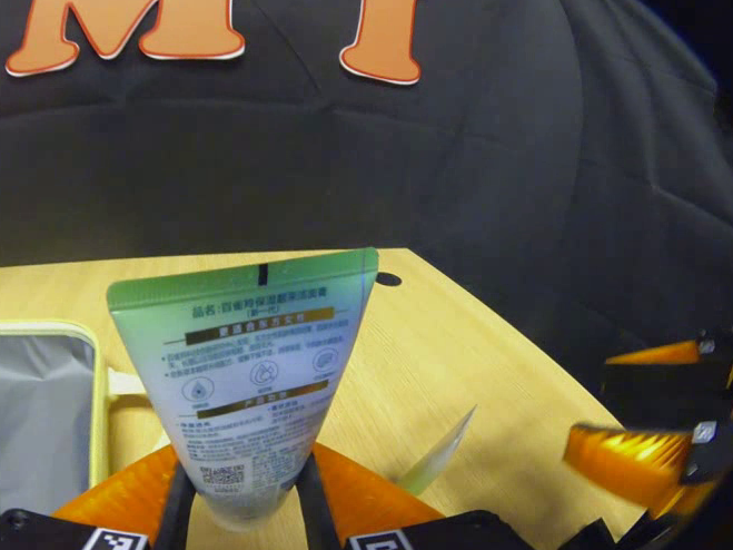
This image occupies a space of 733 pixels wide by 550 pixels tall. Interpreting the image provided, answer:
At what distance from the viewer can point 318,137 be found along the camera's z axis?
57.5cm

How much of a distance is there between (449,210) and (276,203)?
0.41 m

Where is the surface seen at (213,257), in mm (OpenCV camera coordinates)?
(-285, -39, 622)

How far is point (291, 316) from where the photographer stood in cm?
6.8

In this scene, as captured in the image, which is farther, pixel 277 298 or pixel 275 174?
pixel 275 174

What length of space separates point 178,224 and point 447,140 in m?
0.57

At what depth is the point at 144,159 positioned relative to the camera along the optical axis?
1.522 ft

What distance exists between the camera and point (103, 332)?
37.0cm

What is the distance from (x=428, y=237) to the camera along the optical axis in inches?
32.83

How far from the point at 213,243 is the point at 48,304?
328 mm

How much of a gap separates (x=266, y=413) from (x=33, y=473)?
297mm

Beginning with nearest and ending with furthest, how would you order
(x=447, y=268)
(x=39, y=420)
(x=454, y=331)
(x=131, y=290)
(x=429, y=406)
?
(x=131, y=290) < (x=39, y=420) < (x=429, y=406) < (x=454, y=331) < (x=447, y=268)

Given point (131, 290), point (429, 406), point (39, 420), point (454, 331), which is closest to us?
point (131, 290)

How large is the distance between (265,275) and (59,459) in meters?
0.32

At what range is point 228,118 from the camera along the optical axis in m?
0.49

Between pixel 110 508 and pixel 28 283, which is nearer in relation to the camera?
pixel 110 508

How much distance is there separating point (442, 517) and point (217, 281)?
0.10 metres

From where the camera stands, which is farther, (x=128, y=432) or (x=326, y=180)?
(x=326, y=180)

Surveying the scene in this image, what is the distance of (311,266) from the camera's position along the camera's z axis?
0.224 feet

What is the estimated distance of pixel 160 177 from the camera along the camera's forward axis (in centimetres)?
49.7

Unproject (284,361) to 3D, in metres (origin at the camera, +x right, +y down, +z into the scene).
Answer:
(-0.017, 0.021, 0.072)

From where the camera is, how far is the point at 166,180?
505 mm

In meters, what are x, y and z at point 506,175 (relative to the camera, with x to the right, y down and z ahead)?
(0.369, -0.275, 0.822)
